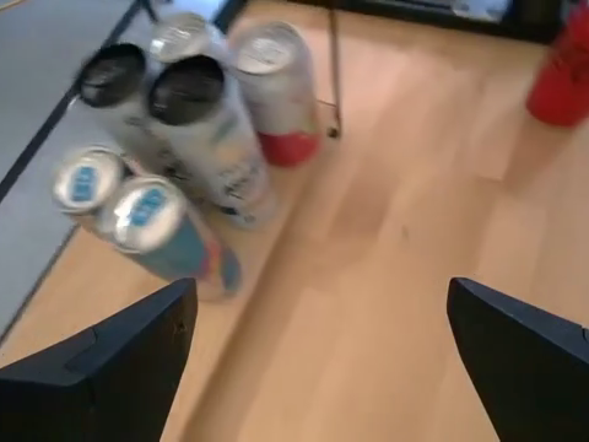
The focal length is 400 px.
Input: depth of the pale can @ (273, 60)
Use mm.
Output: 286 mm
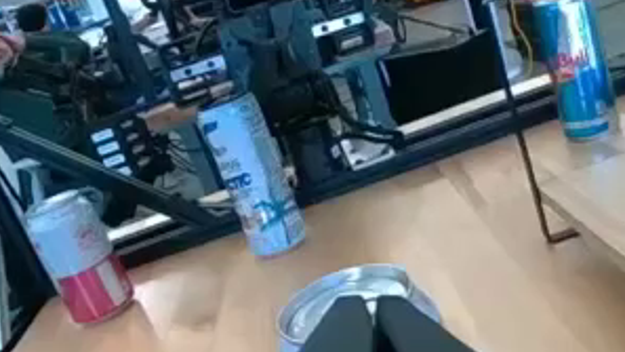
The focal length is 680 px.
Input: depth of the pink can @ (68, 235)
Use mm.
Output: 652 mm
